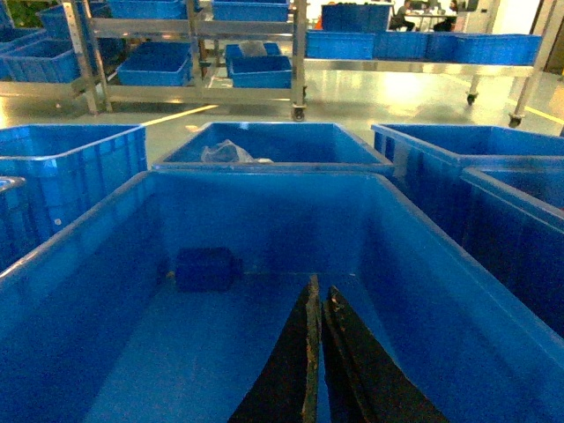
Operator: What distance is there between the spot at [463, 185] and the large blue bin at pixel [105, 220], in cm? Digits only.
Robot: 45.4
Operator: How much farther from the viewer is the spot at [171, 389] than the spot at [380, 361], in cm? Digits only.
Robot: 26.8
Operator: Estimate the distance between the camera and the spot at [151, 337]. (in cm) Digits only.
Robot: 40.1
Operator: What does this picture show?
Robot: It shows a view into a large blue bin with a small dark blue block-like object in it, and more blue containers around and behind it.
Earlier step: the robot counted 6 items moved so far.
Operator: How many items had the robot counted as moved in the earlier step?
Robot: The robot had counted 6 items moved.
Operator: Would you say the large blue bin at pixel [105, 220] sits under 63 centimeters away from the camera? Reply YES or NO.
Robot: YES.
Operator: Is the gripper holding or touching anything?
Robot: No, nothing that can be seen.
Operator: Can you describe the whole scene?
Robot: A large, mostly empty blue bin fills the foreground, with a small dark blue object near its far side and a dark gripper tip reaching in from the bottom. Other blue bins stand on either side and beyond it, one with something pale and crumpled on it. In the background there are metal frames holding more blue containers above a light floor.
